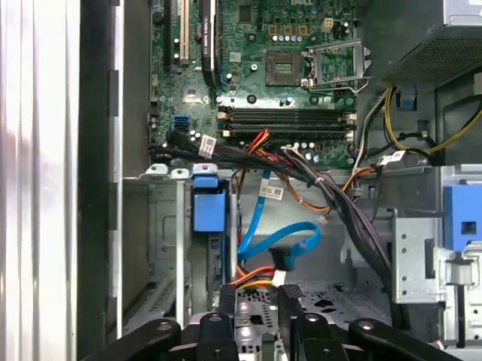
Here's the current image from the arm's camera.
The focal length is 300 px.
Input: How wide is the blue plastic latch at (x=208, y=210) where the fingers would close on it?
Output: Approx. 0.9 in.
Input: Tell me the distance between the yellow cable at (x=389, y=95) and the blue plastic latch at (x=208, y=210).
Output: Approx. 10.5 in.
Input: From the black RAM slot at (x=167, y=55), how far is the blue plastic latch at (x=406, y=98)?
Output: Approx. 11.7 in.
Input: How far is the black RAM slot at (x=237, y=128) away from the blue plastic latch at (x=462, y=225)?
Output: Approx. 9.0 in.
